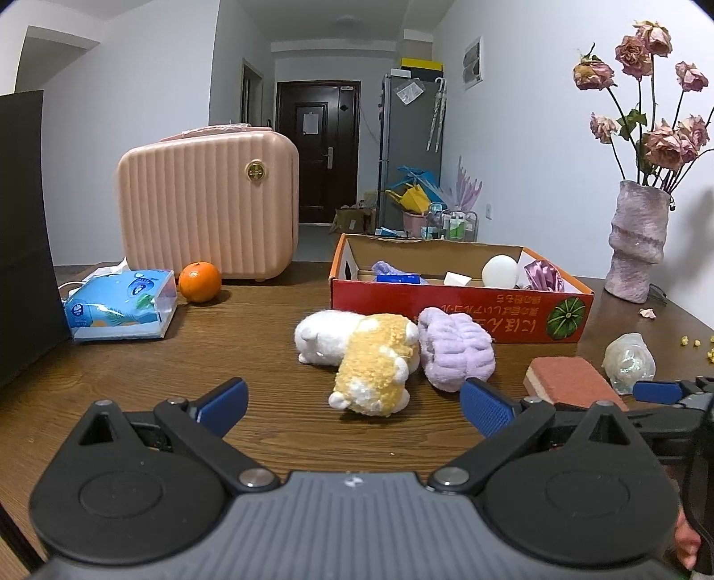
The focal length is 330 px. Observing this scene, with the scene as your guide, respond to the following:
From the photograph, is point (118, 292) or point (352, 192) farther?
point (352, 192)

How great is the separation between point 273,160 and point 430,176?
7.906ft

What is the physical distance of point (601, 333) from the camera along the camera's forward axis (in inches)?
15.73

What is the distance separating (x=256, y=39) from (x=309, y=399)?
4.290 meters

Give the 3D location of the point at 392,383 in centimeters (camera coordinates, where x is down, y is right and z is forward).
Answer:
(6.3, 2.8, 24.4)

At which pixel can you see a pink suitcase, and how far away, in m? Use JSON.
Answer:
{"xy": [210, 205], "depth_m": 0.464}

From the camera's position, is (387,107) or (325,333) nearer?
(325,333)

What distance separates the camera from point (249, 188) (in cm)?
45.7

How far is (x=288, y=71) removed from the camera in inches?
154.20

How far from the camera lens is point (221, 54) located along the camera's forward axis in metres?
2.187

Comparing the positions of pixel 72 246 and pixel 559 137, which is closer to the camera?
pixel 559 137

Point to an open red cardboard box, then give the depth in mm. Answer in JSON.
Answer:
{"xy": [394, 296], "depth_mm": 352}

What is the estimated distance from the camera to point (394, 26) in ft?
9.889

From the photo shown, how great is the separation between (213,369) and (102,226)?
331.2 cm

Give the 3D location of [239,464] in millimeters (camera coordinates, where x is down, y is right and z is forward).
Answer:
(37, -25, 64)

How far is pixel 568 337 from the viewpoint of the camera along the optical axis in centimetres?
37.2

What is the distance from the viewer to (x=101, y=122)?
2117mm

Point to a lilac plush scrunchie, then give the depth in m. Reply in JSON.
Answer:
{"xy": [455, 348], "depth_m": 0.273}

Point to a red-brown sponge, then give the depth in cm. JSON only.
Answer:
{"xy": [571, 379], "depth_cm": 25.0}

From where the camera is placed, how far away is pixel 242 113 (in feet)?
10.575

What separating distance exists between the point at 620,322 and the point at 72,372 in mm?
790

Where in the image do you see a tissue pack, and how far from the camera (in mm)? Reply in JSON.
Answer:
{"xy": [121, 304], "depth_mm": 325}
